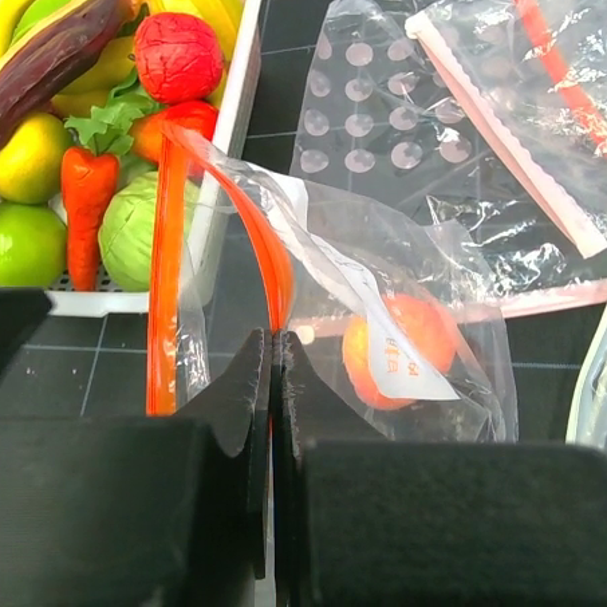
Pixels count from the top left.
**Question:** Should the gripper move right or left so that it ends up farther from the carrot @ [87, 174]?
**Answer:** Right.

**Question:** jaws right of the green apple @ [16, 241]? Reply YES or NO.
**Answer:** YES.

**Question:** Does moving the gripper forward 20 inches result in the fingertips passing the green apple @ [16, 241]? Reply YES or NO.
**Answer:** YES.

